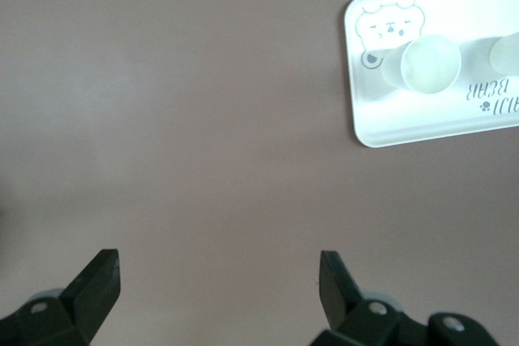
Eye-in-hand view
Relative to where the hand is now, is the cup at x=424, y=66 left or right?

right

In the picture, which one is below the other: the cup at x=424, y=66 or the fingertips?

the fingertips

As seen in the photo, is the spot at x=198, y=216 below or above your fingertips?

above

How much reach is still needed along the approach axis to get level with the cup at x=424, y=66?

12.4 in

